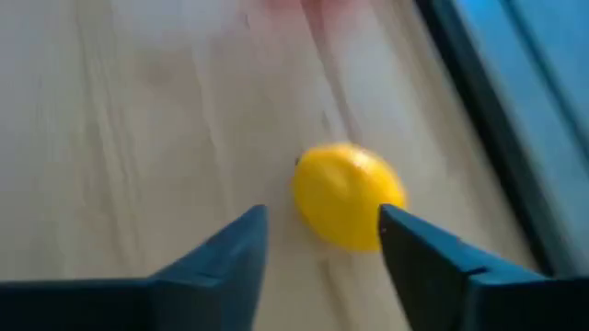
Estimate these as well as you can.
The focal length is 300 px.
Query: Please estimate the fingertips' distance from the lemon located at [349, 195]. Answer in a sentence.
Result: I'd put it at 47 millimeters.
